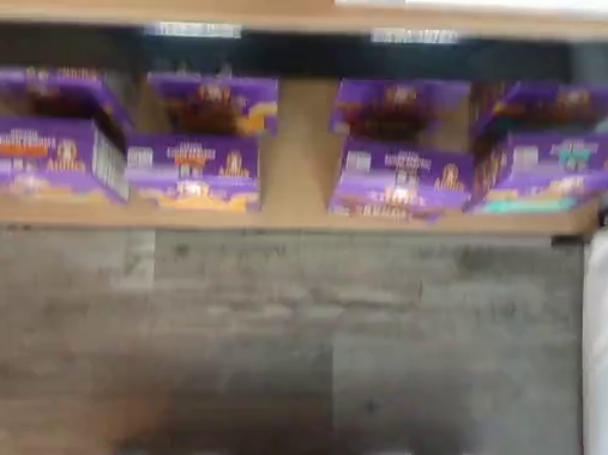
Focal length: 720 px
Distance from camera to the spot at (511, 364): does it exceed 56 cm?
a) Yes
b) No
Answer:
a
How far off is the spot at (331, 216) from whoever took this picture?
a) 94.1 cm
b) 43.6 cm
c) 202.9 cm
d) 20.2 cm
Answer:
a
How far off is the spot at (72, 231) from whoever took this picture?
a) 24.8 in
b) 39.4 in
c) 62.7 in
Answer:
b
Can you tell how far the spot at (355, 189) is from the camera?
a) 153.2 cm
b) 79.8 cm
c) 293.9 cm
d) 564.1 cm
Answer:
b
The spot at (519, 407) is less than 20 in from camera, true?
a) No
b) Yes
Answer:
a
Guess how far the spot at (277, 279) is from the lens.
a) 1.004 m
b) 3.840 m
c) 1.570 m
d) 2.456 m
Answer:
a
